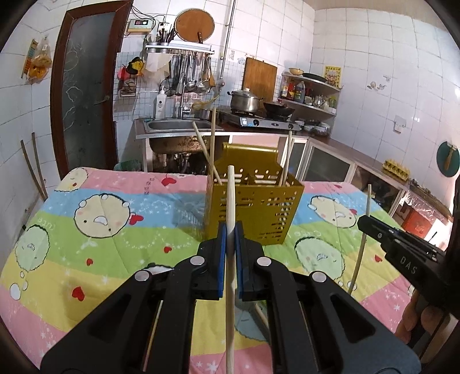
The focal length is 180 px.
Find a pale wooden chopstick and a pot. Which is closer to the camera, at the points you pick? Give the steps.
Pale wooden chopstick: pixel (230, 288), depth: about 9.8 cm
Pot: pixel (247, 101), depth: about 129.1 cm
Depths: 9.8 < 129.1
Closer to the camera: pale wooden chopstick
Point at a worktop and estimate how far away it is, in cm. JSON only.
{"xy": [86, 244], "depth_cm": 22.1}
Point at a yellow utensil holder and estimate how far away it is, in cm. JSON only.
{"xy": [259, 210], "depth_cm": 27.2}
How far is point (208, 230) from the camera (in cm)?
27.9
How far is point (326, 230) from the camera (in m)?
0.364
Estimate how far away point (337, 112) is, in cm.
173.4
